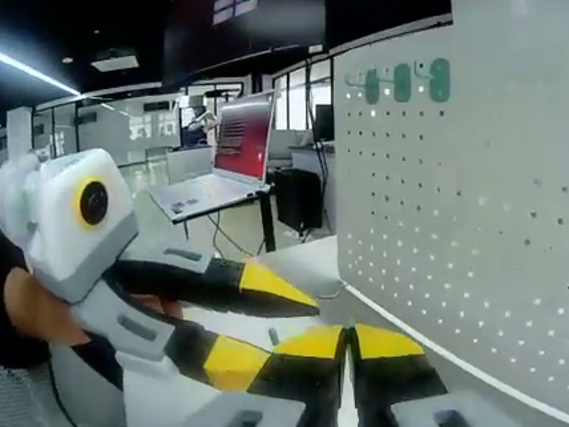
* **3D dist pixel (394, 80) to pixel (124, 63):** 624.6 cm.
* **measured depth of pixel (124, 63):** 453.8 cm.
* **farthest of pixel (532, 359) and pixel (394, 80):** Pixel (394, 80).
